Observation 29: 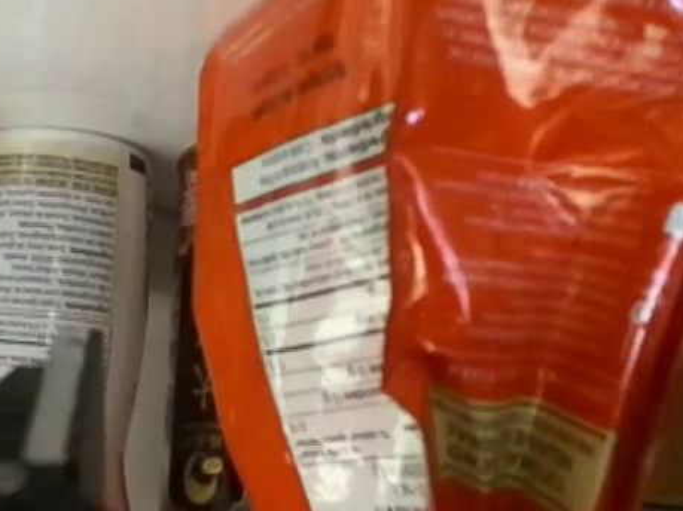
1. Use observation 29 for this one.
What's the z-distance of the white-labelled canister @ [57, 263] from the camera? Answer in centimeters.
~30.8 cm
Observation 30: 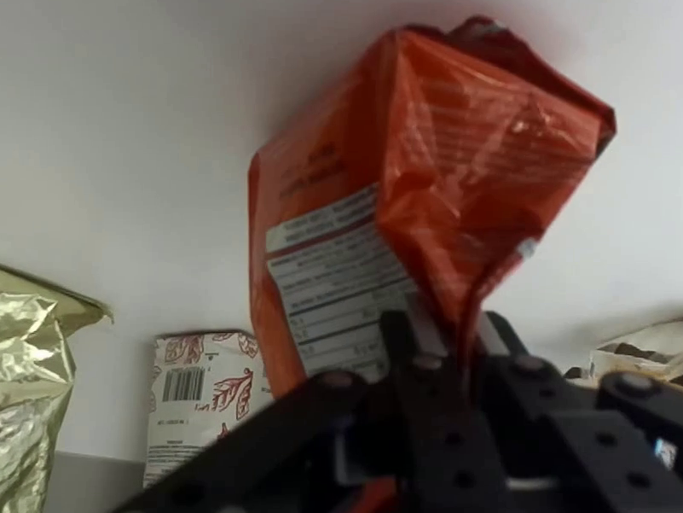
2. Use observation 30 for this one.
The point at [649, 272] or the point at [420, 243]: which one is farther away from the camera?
the point at [649, 272]
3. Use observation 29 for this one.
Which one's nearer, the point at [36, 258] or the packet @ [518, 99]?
the packet @ [518, 99]
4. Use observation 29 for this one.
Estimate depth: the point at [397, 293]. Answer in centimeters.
~17.1 cm
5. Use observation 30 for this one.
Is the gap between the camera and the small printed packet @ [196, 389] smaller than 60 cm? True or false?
true
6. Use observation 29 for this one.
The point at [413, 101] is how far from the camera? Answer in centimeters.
~17.1 cm
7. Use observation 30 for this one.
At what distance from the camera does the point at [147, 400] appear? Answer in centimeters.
~48.6 cm
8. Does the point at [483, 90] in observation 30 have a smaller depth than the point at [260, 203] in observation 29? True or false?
true
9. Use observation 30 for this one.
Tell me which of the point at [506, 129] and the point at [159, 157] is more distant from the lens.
the point at [159, 157]
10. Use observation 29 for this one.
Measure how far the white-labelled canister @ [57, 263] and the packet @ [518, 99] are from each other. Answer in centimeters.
~17.8 cm
